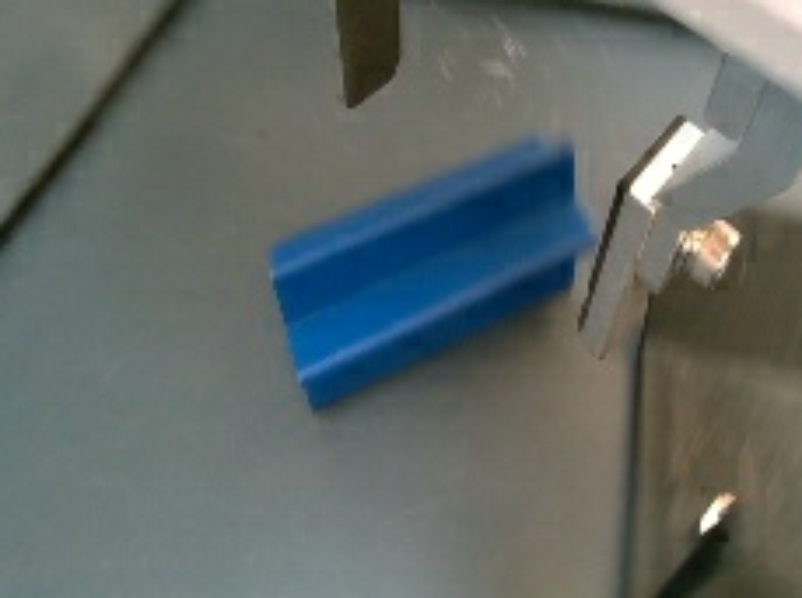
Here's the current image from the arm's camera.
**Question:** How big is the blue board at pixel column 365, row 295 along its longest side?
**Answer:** 98 mm

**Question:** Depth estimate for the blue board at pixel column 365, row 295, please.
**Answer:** 170 mm

